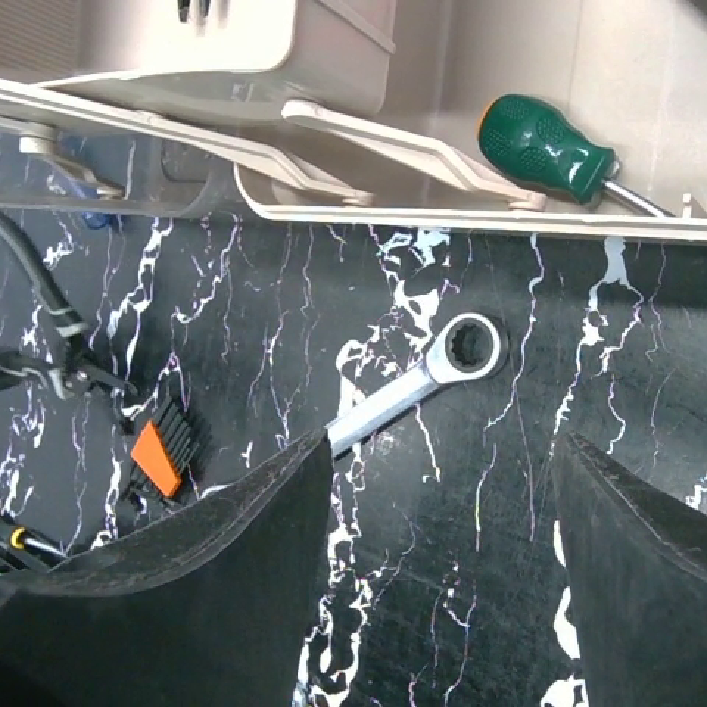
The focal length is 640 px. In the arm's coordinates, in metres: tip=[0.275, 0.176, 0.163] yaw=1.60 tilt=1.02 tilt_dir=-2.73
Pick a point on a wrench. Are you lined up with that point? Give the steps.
Wrench: pixel (413, 391)
Where the gripper would land, going straight down: (617, 415)
Error right in the picture ≈ -0.101 m
Error up in the picture ≈ 0.011 m
Picture right, in the arm's axes = (cos(yaw), sin(yaw)) = (cos(1.60), sin(1.60)) = (-0.029, 1.000)
Picture up, in the arm's axes = (-sin(yaw), cos(yaw)) = (-1.000, -0.029)
Move = error right × picture right + error up × picture up = -0.101 × (-0.029, 1.000) + 0.011 × (-1.000, -0.029) = (-0.008, -0.101) m
Target = tip + move = (0.275, 0.176) + (-0.008, -0.101) = (0.267, 0.075) m
Length of the move = √((-0.008)² + (-0.101)²) = 0.101 m
Lined up (within 0.02 m)? 0.101 ≥ 0.02, so no
